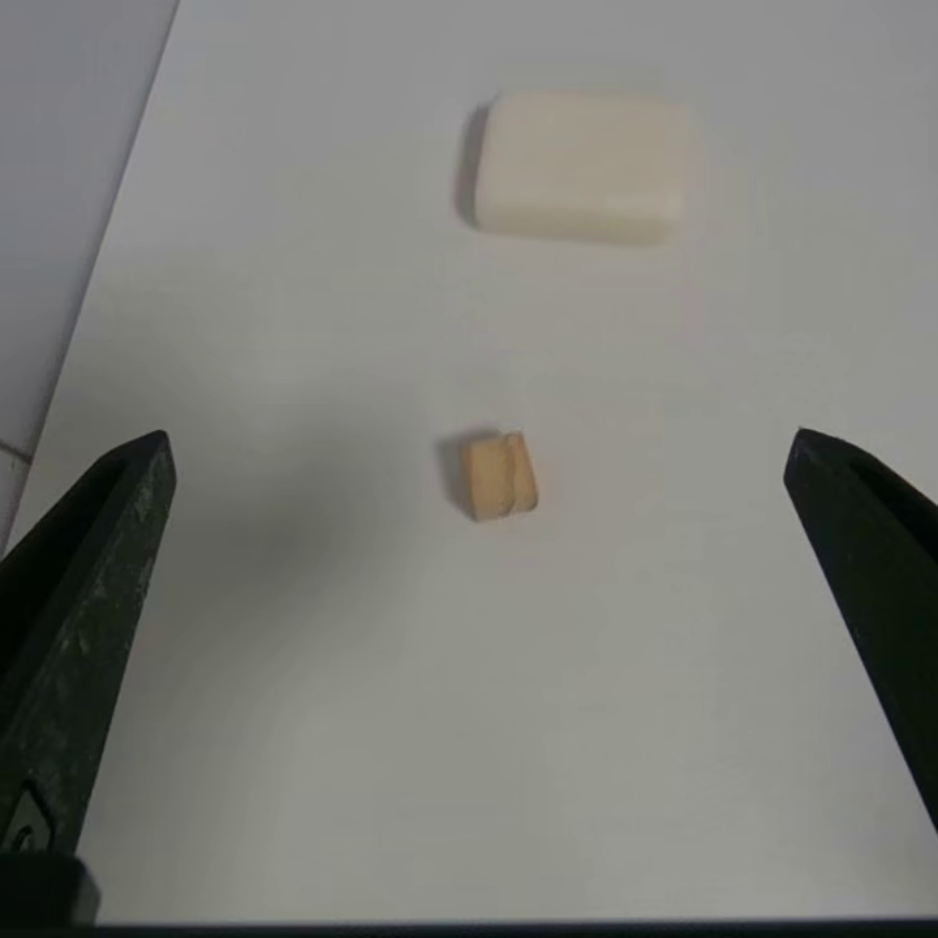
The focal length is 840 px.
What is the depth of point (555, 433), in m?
0.339
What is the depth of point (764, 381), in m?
0.334
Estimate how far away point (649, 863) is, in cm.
29.3
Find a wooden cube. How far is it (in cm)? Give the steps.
Position in the image: (498, 473)
Opposite edges: (489, 437), (507, 515)
Size in pixels = √((507 − 489)² + (515 − 437)²) = 80 px
Real size ≈ 3.0 cm
Depth = focal length × real size / size in pixels = 840 × 3.0 / 80 = 31.5 cm
